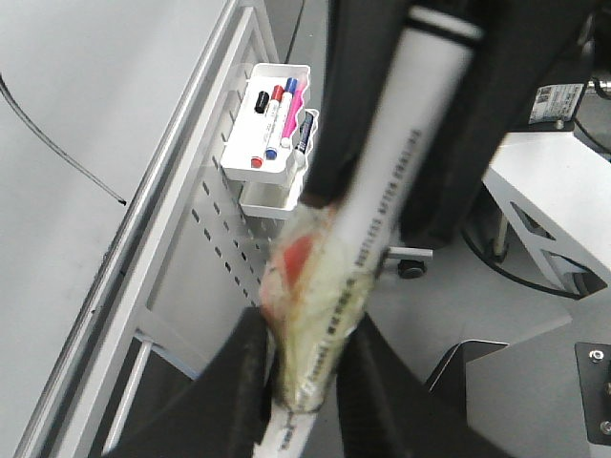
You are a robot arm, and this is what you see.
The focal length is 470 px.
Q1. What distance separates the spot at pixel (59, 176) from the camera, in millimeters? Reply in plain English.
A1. Around 321 millimetres.

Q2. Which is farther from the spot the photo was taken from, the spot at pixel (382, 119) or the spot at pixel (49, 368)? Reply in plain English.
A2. Probably the spot at pixel (49, 368).

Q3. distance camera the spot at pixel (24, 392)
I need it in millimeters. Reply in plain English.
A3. About 303 millimetres.

